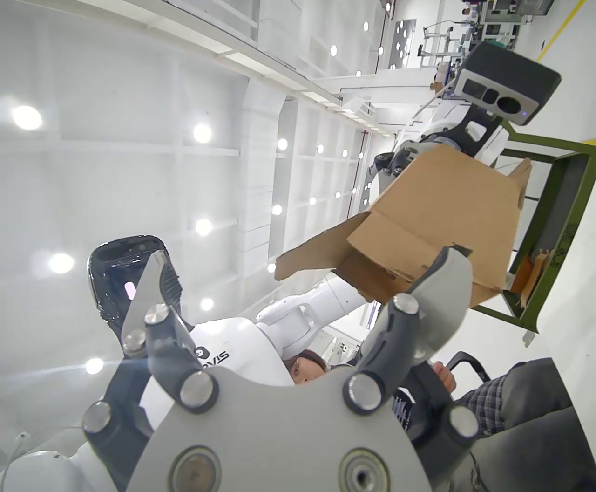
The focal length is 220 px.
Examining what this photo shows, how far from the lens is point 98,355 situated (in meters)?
3.253

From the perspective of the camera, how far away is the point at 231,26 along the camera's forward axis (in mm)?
3319

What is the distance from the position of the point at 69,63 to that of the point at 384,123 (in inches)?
234.48

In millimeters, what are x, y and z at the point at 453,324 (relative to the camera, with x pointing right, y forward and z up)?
(56, 74, -32)

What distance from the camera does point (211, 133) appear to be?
383.6cm

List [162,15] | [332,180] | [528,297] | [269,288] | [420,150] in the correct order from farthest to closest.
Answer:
[332,180], [269,288], [162,15], [528,297], [420,150]

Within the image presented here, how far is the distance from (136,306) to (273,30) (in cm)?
504.4

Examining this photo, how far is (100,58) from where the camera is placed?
249.2 centimetres

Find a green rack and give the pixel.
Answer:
(556, 219)

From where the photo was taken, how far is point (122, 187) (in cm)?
308.8

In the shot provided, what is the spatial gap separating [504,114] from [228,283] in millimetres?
4902

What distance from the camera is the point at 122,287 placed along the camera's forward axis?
41.5cm

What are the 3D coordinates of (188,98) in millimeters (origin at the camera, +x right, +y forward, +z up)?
(-1642, 3437, 2124)

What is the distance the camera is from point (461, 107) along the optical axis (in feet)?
0.931

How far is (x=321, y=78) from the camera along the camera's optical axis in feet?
14.912

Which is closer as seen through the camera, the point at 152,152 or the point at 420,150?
the point at 420,150

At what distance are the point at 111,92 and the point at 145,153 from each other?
33.00 inches

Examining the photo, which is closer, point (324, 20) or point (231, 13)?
point (231, 13)
